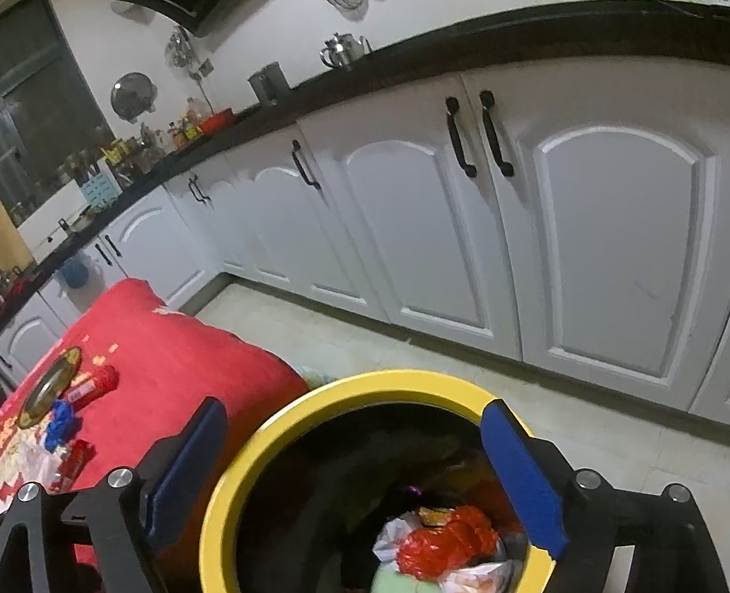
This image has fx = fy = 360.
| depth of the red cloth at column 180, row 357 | 350 mm |
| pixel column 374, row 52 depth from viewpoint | 1017 mm |
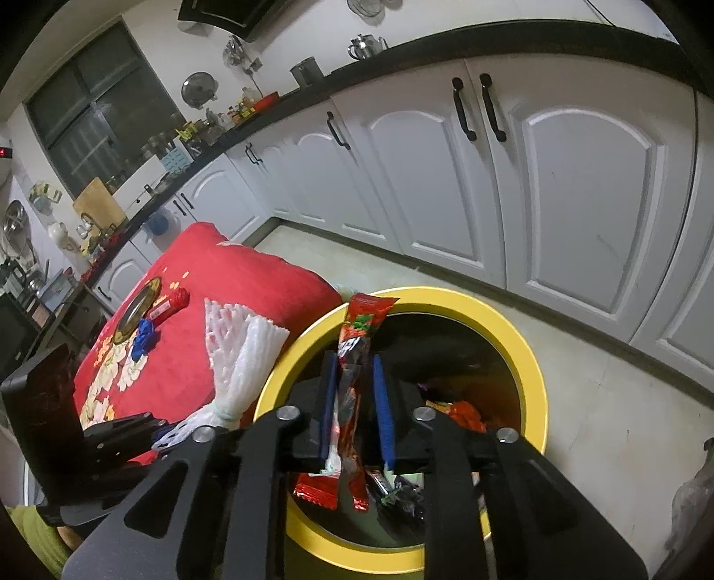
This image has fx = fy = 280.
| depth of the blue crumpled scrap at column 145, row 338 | 337 mm |
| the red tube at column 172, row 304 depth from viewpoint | 378 mm |
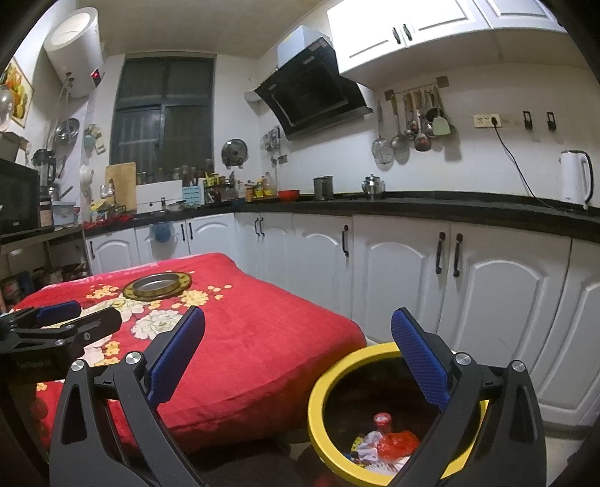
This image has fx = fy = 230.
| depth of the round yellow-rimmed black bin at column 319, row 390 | 279 mm |
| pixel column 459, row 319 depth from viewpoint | 560 mm |
